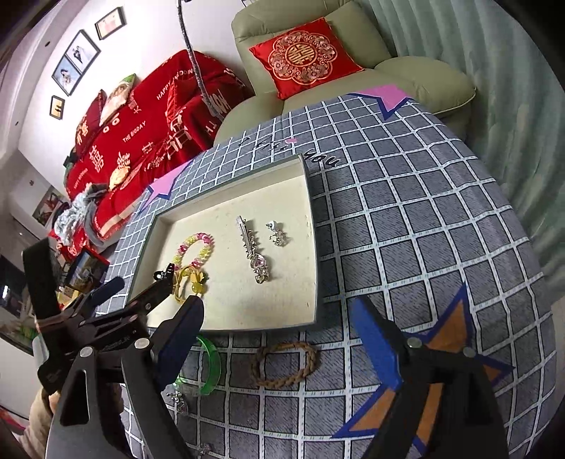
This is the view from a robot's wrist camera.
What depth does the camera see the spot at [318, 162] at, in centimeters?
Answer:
29.3 cm from the camera.
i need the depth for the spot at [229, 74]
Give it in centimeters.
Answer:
112.4 cm.
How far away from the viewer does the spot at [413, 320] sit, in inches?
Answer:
Looks like 5.7 in.
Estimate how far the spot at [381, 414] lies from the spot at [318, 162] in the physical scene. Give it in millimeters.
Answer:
Just about 306 mm.
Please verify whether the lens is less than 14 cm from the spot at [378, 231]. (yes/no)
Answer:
no
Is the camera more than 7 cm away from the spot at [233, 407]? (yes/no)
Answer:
yes
